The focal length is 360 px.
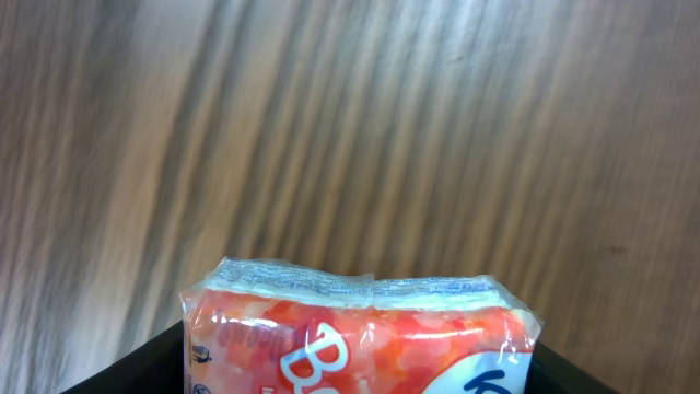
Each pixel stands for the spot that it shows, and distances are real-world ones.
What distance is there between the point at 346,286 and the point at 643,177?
9.4 cm

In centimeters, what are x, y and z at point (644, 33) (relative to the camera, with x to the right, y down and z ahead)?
(8.8, -4.8, 10.3)

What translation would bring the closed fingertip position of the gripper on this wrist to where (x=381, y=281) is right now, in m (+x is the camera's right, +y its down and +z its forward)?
(0.010, -0.011, 0.006)

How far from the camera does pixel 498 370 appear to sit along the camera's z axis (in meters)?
0.068

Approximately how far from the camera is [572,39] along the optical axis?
0.103 metres

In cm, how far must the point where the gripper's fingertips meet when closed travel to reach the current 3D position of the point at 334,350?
2.8

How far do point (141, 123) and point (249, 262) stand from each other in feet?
0.165

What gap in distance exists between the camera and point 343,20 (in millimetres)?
101

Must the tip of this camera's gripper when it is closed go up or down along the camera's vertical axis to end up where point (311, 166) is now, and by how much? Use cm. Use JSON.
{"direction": "up", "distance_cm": 4.3}

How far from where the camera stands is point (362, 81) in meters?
0.102

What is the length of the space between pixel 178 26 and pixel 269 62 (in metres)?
0.028

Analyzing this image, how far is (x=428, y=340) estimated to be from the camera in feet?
0.222

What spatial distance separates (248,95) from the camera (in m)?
0.101

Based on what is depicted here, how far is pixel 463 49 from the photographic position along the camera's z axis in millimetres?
102

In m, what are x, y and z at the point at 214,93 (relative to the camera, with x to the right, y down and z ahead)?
(-0.038, -0.029, 0.101)

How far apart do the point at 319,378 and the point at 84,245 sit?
8.1 cm

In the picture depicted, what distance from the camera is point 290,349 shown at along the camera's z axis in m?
0.068

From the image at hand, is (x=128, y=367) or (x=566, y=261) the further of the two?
(x=566, y=261)

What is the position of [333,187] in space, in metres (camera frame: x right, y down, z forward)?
(-0.004, -0.002, 0.103)

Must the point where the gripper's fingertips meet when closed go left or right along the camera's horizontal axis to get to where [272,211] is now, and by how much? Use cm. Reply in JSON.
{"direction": "left", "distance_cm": 2.1}

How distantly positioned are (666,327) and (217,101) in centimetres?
15.0

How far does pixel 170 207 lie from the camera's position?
102 millimetres

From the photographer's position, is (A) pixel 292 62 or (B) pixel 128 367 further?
(A) pixel 292 62

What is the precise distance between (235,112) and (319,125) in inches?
0.96

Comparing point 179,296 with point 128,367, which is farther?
point 179,296
